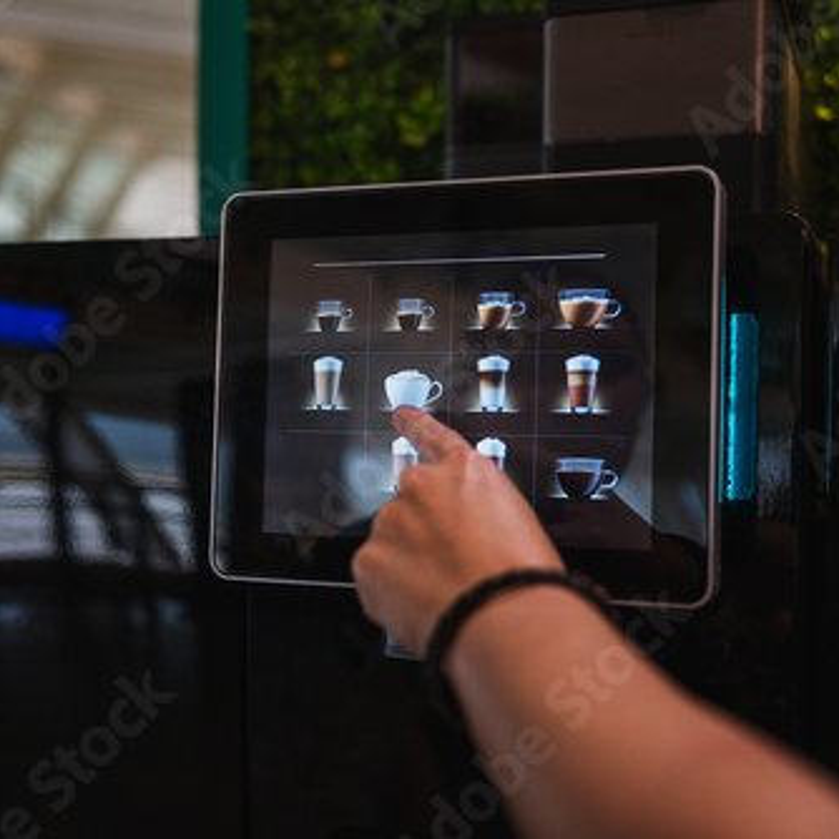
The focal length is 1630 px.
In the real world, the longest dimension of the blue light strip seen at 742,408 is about 0.090 m.
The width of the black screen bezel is 0.257 m.
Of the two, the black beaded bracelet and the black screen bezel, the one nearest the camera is the black beaded bracelet.
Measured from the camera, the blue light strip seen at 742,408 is 0.798 m away.
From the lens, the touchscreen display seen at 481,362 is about 0.794 m away.
